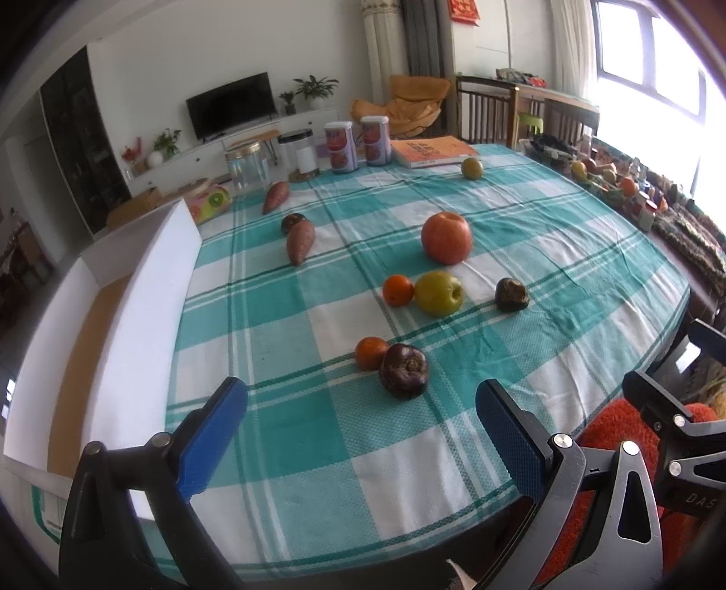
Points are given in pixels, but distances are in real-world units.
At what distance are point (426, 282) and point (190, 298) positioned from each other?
0.33 meters

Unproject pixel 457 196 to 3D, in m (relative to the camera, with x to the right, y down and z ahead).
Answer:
(0.182, -0.192, 0.472)

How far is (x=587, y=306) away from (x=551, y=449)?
317mm

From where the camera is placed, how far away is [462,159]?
1.940 feet

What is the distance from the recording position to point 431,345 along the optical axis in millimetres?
270

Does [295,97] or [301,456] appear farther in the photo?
[295,97]

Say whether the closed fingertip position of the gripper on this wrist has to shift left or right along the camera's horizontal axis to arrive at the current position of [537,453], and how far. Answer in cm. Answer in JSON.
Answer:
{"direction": "right", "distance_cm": 5.3}

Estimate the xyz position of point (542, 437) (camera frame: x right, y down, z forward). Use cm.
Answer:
(5.7, 4.3, 6.6)

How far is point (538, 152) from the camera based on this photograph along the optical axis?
72.8cm

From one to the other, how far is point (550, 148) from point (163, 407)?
121.1 cm

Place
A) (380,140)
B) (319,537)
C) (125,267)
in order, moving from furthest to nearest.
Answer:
(380,140) → (125,267) → (319,537)

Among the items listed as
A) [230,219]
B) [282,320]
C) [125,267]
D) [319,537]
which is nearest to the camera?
[319,537]

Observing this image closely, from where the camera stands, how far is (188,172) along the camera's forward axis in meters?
2.25

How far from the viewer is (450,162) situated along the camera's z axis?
588mm

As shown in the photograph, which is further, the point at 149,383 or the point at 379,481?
the point at 149,383

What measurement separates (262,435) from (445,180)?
55.4 cm

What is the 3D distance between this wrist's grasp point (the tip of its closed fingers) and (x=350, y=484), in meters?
0.12

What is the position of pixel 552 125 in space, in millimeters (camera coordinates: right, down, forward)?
(2228, -2012, 2174)

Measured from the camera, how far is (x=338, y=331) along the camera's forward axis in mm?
295

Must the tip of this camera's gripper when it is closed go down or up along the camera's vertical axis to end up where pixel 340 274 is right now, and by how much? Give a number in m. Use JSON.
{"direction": "up", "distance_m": 0.069}

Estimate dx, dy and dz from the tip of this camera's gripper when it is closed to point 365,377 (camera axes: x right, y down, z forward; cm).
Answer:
(0.5, 3.7, 12.4)

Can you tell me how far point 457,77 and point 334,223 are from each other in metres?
2.37

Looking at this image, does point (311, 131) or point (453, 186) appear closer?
point (453, 186)

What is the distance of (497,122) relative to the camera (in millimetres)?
1728

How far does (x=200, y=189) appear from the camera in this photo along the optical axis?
214.7 cm

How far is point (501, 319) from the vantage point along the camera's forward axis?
0.919 ft

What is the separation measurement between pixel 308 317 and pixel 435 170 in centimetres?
46.5
